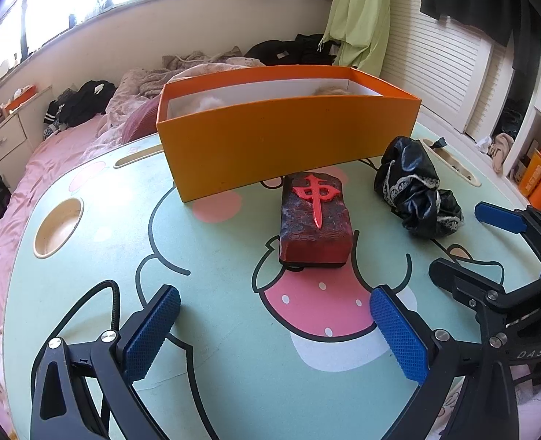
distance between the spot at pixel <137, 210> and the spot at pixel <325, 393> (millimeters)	183
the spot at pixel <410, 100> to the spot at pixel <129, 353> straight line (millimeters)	263
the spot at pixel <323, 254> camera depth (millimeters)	121
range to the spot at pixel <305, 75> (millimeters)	238
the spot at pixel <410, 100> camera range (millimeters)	161
